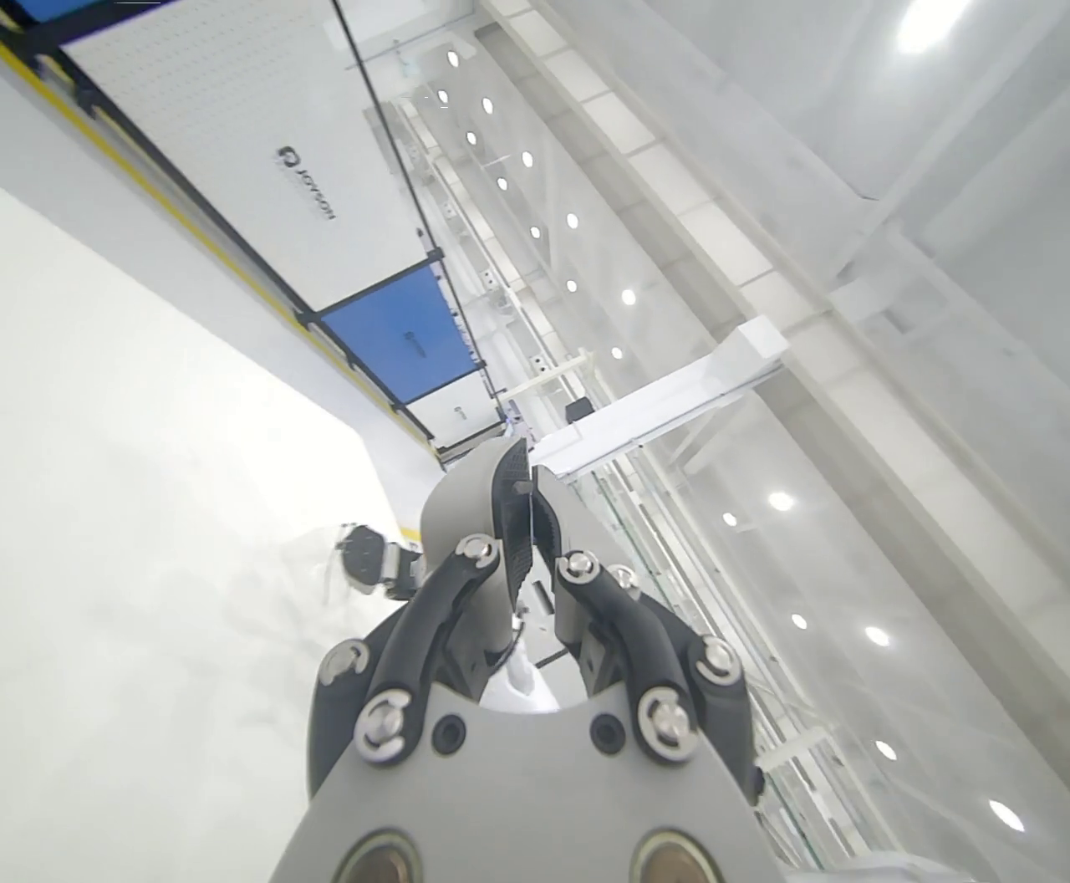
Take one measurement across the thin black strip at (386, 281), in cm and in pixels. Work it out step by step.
True size: about 85.0 cm
Endpoints: (321, 317), (441, 252)
Size in pixels = sqrt((441 - 321)^2 + (317 - 252)^2) = 136 px
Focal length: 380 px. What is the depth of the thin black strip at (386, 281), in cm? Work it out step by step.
Distance from the camera = focal length * true size / size in pixels = 380 * 85.0 / 136 = 237.5 cm
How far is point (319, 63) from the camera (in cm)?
136.7
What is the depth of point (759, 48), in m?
2.444
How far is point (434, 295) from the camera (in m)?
2.569
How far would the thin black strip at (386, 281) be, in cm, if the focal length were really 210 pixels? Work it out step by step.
Distance from the camera = focal length * true size / size in pixels = 210 * 85.0 / 136 = 131.2 cm
